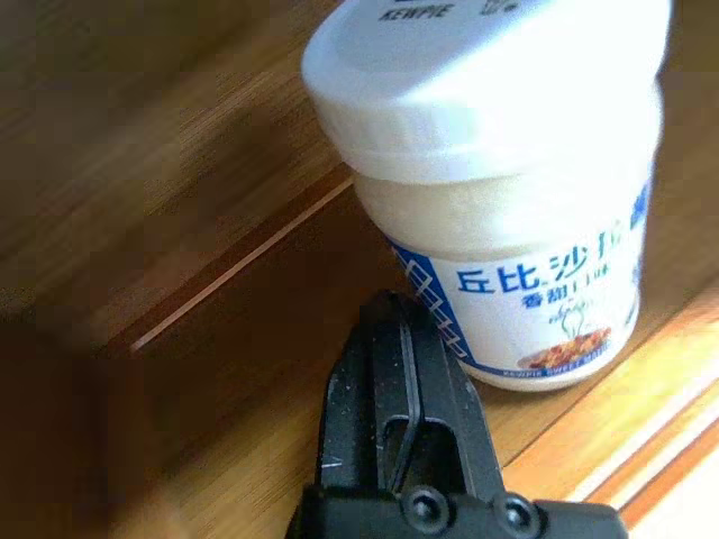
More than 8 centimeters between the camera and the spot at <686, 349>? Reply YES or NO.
YES
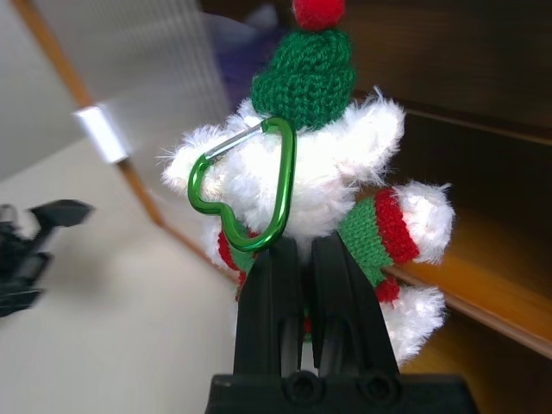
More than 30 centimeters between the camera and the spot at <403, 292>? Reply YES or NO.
NO
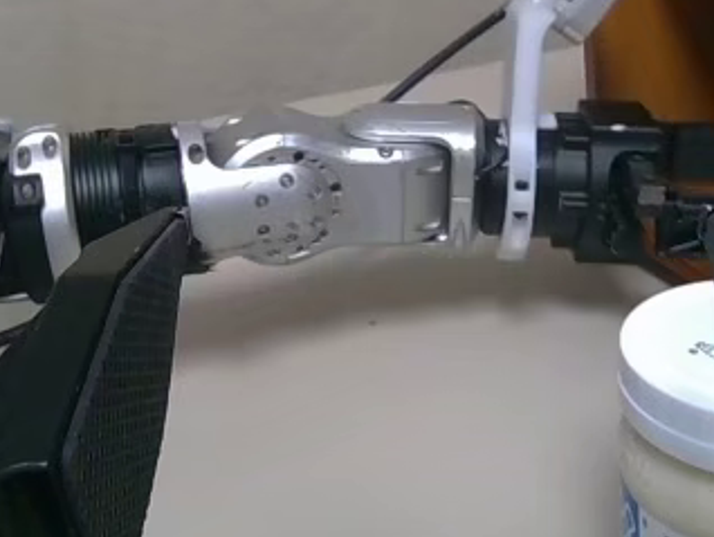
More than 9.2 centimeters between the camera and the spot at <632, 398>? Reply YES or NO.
YES
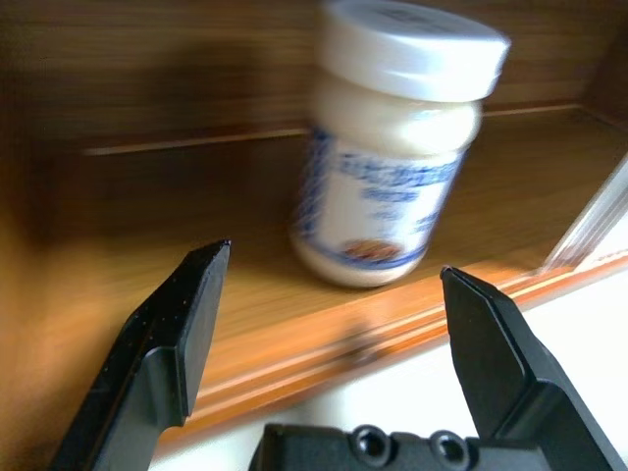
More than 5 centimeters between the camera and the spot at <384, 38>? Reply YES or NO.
YES
